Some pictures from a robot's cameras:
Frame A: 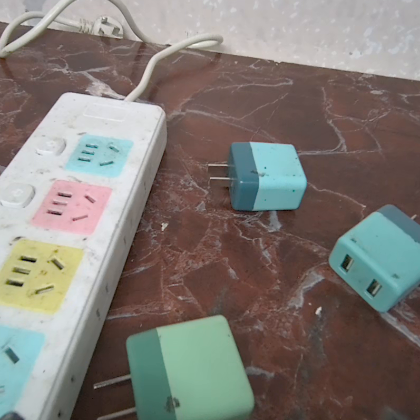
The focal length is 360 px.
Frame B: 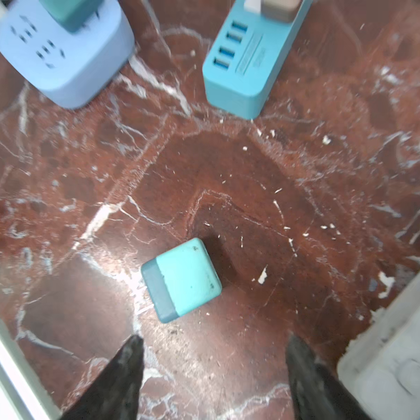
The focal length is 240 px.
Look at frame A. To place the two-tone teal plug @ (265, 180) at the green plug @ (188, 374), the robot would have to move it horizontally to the left in the image.
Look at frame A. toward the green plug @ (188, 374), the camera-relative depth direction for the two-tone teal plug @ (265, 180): closer
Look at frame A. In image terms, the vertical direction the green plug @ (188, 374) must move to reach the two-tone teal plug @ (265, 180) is up.
